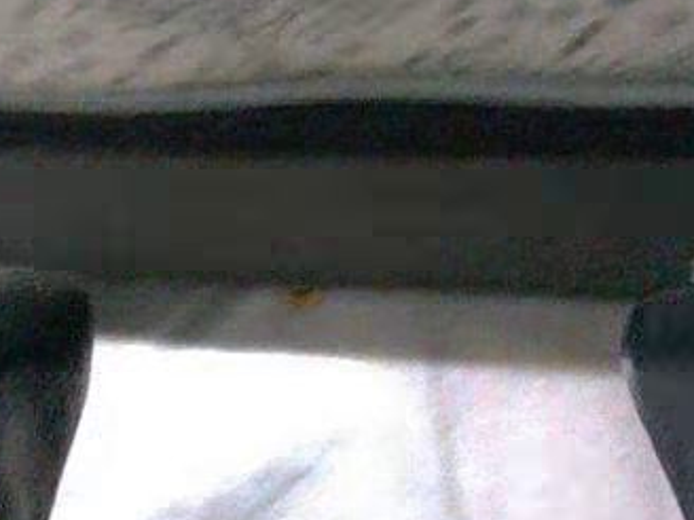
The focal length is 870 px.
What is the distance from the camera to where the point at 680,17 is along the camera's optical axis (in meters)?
0.240

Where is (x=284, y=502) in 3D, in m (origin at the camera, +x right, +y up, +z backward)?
(-0.037, -0.140, -0.495)

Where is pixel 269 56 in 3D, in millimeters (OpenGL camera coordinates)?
(-25, 66, -280)

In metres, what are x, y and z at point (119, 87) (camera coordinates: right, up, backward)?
(-0.082, 0.062, -0.308)

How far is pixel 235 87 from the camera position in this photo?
30.3cm

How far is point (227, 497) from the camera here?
0.504m

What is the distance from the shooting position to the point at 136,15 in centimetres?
26.3

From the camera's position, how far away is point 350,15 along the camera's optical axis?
10.01 inches

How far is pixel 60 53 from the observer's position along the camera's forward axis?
0.288 meters

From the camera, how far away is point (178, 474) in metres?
0.516

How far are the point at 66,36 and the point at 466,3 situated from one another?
0.129 m

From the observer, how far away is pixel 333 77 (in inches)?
11.47

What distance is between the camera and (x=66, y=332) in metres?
0.089
